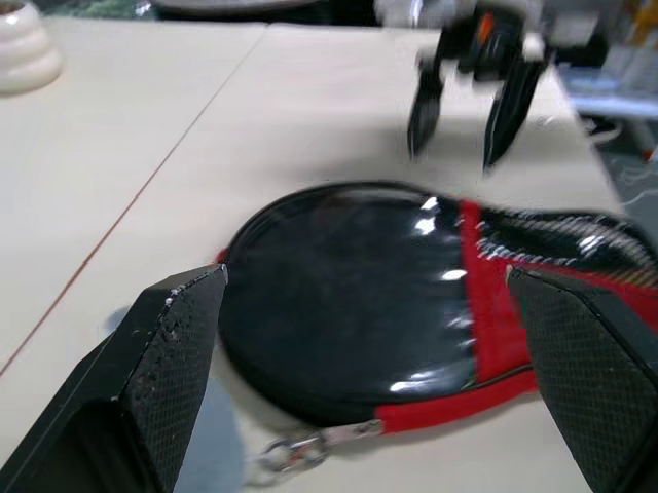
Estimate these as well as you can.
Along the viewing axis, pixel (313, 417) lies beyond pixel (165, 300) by 4.9 inches.
